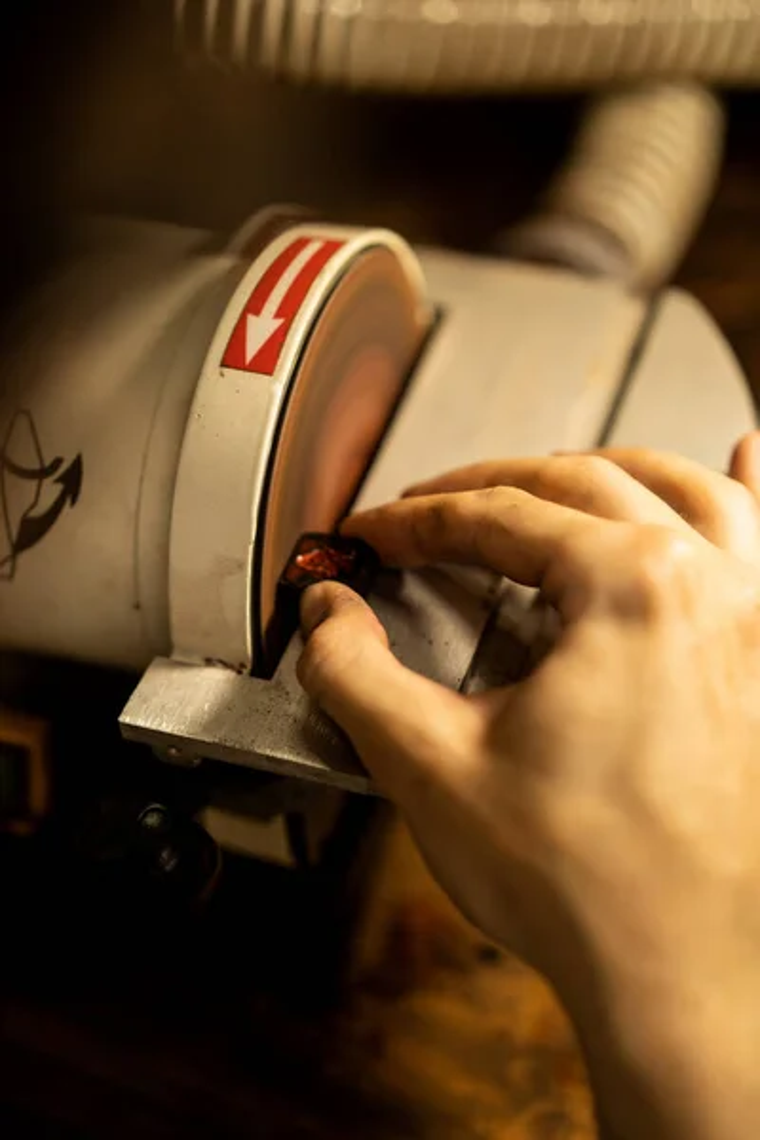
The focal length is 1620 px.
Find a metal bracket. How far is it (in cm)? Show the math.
Pixel: (280, 702)
Endpoints: (132, 740), (496, 610)
Size in the image = sqrt((496 - 132)^2 + (740 - 610)^2) = 387 px
Physical size ≈ 10.6 cm
Distance = focal length * physical size / size in the image = 1620 * 10.6 / 387 = 44.4 cm
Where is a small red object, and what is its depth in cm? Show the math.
Pixel: (329, 563)
Endpoints: (285, 567), (379, 561)
Size in the image = sqrt((379 - 285)^2 + (567 - 561)^2) = 94 px
Physical size ≈ 2.7 cm
Distance = focal length * physical size / size in the image = 1620 * 2.7 / 94 = 46.5 cm
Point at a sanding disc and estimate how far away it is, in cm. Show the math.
Pixel: (284, 422)
Endpoints: (192, 658), (356, 228)
Size in the image = sqrt((356 - 192)^2 + (658 - 228)^2) = 460 px
Physical size ≈ 12.7 cm
Distance = focal length * physical size / size in the image = 1620 * 12.7 / 460 = 44.7 cm
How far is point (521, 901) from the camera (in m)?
0.38
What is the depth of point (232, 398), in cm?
43.5
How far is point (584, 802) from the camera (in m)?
0.38
